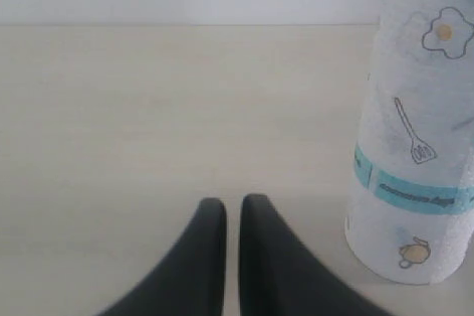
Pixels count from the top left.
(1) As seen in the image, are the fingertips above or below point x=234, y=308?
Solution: Above.
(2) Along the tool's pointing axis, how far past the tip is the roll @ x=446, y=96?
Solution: Approximately 137 millimetres.
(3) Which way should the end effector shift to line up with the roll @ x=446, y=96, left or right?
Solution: Right.
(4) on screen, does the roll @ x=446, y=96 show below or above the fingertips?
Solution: Above.
